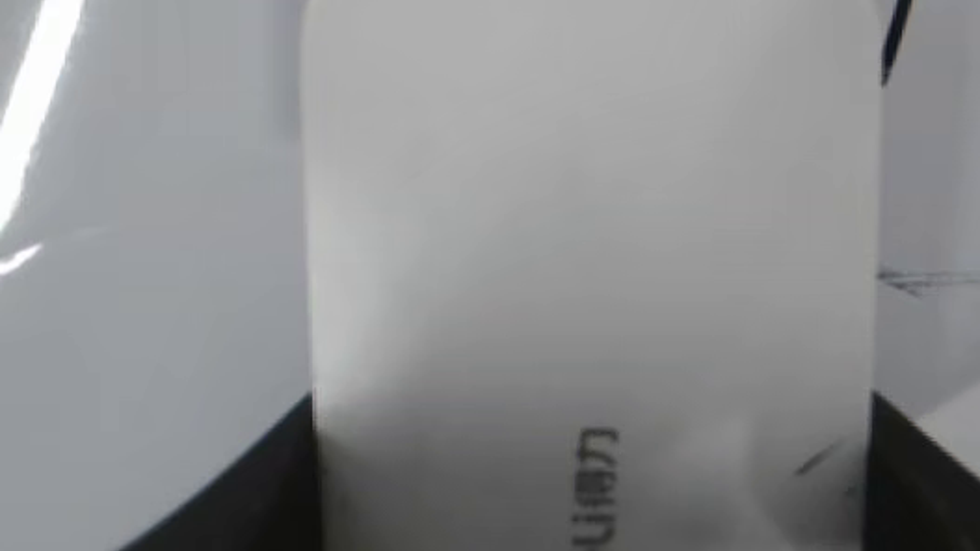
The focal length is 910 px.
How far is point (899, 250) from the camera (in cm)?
12.5
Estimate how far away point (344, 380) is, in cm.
9.9
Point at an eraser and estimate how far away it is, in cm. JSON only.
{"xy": [594, 170], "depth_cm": 9.6}
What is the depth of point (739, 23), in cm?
9.5
